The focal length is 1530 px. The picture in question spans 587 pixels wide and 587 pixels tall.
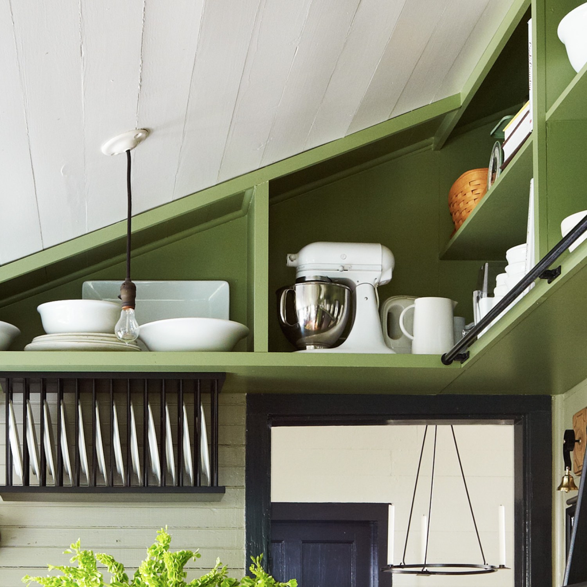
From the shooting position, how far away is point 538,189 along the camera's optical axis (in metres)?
3.00

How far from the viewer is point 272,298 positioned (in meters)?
4.65

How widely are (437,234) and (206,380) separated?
898mm

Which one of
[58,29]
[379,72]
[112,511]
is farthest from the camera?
[112,511]

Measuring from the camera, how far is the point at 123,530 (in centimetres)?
439

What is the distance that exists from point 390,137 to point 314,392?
79 centimetres

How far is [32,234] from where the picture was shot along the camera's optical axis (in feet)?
13.2

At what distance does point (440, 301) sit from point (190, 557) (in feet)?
4.78

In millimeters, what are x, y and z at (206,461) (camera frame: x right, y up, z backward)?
(-244, -472, -4314)

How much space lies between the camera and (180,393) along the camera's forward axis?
13.9 ft

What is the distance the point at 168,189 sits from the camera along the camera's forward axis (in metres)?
4.12

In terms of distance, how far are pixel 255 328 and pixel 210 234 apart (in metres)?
0.74

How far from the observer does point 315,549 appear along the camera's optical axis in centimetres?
841

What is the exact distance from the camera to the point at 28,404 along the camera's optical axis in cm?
423

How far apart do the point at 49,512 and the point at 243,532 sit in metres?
0.56

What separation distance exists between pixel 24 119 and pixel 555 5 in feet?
3.62

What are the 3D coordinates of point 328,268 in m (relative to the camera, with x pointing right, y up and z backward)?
(0.10, 0.07, -4.33)

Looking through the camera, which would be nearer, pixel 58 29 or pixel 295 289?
pixel 58 29

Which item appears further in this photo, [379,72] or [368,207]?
[368,207]

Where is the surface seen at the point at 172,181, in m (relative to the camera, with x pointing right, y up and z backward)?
(-0.32, 0.29, -4.04)

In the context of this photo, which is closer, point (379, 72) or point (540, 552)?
point (379, 72)

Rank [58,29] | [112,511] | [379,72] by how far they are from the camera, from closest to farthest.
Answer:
[58,29]
[379,72]
[112,511]

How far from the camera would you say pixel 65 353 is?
3.86m
